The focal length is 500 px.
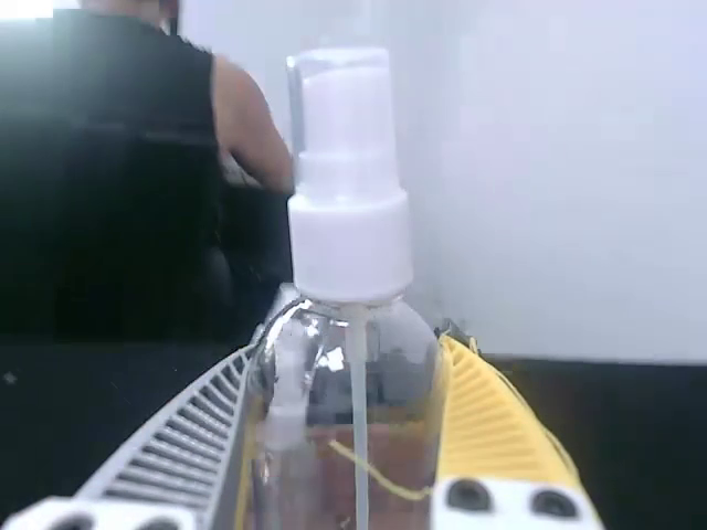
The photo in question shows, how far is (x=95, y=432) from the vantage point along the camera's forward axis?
1.090 ft

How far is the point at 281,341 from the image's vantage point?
11.0cm

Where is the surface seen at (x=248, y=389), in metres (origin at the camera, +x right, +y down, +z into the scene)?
(-0.020, 0.028, 0.108)

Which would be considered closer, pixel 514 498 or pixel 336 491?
pixel 514 498

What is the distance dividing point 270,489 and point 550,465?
2.26 inches

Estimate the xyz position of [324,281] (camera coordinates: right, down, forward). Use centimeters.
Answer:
(-0.3, 0.5, 10.1)

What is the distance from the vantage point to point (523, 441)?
9.2 centimetres

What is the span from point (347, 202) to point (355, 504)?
0.06 m

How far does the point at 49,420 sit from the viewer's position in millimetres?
336

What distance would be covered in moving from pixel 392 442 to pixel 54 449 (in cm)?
29.2

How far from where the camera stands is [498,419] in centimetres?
9.8

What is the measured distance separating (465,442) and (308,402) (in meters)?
0.03

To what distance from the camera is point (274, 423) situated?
0.11 meters

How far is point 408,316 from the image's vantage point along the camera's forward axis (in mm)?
110

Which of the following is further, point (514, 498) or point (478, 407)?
point (478, 407)

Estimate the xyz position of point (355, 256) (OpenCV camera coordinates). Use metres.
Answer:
(0.003, 0.000, 0.098)

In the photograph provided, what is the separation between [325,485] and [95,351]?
0.37 m

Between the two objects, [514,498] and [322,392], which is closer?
[514,498]

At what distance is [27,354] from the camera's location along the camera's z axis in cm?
40.0

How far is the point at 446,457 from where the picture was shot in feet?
0.30

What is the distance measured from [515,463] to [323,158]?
6.5 centimetres
